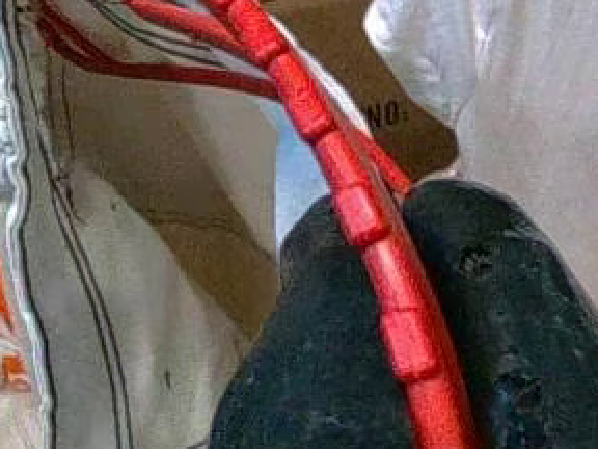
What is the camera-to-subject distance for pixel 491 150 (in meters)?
0.64

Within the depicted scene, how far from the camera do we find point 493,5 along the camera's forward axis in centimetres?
56.7

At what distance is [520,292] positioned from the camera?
6.7 cm

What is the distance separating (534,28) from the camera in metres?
0.58

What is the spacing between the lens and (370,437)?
2.33 inches

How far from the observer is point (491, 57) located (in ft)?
1.94
